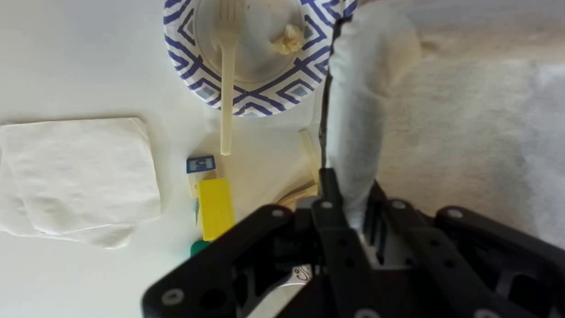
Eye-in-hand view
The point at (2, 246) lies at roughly 35 cm from the camera.
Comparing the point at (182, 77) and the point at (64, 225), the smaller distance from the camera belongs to the point at (182, 77).
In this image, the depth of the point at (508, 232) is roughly 11 cm.
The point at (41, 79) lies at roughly 28 cm from the camera.
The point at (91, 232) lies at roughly 36 cm from the camera.
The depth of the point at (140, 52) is 29 cm.
